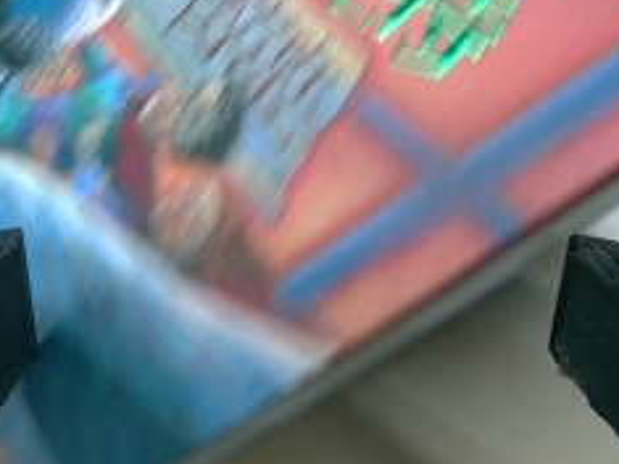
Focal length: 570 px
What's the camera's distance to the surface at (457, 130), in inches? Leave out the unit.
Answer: 3.8
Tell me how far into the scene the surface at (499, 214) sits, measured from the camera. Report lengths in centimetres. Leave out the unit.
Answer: 9.0
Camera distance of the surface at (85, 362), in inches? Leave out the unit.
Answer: 3.8
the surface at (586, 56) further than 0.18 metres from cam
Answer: No.
